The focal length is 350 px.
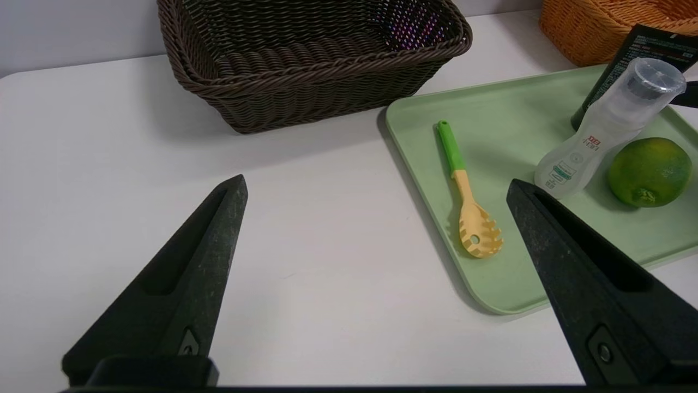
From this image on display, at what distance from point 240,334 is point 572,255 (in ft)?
0.859

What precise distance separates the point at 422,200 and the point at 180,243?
0.305 meters

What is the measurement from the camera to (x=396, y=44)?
0.466 m

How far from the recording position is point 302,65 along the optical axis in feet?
1.465

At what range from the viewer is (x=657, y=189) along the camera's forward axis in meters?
0.341

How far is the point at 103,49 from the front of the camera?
0.432 metres

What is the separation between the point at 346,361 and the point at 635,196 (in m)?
0.332

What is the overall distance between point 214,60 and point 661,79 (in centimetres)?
43.7

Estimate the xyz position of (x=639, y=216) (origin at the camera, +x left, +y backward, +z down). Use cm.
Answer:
(-31.2, -37.2, 1.9)

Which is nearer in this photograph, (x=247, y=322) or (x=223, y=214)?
(x=223, y=214)

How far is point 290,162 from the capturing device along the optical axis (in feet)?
1.246

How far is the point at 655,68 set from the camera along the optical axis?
26.3cm

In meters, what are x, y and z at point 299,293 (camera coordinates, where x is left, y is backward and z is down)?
(0.043, -0.305, 0.082)

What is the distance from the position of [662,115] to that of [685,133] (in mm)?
35

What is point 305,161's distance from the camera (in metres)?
0.382

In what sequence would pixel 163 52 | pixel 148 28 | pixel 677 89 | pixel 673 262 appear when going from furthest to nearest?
pixel 163 52, pixel 148 28, pixel 673 262, pixel 677 89

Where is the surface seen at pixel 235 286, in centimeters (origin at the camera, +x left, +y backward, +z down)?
(9.8, -30.5, 7.6)

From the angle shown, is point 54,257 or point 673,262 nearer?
point 54,257

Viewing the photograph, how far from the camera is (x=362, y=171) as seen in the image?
0.381 metres

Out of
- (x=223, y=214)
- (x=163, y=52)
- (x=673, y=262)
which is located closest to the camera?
(x=223, y=214)

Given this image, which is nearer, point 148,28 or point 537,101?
point 148,28

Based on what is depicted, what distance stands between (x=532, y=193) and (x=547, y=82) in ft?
1.494

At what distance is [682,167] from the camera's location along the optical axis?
337mm
